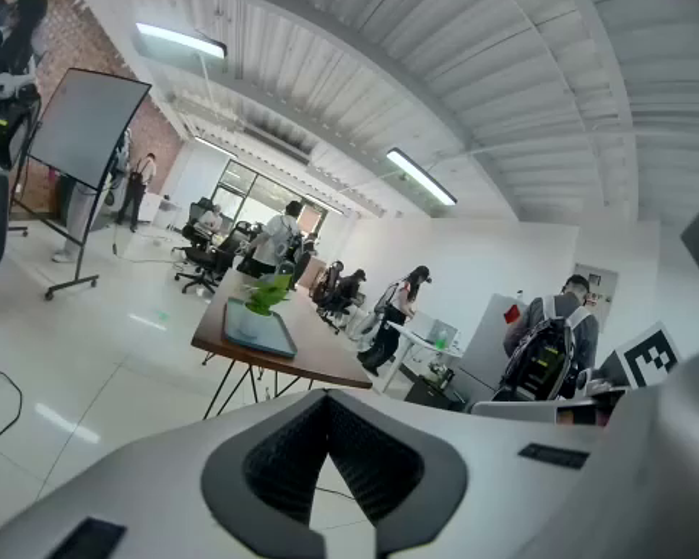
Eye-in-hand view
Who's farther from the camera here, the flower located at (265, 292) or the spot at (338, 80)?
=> spot at (338, 80)
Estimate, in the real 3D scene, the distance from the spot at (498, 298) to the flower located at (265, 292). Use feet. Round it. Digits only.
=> 8
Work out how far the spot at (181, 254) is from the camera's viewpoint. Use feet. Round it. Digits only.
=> 11
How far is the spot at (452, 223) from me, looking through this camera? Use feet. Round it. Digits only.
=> 13
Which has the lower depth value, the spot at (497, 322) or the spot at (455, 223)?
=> spot at (497, 322)
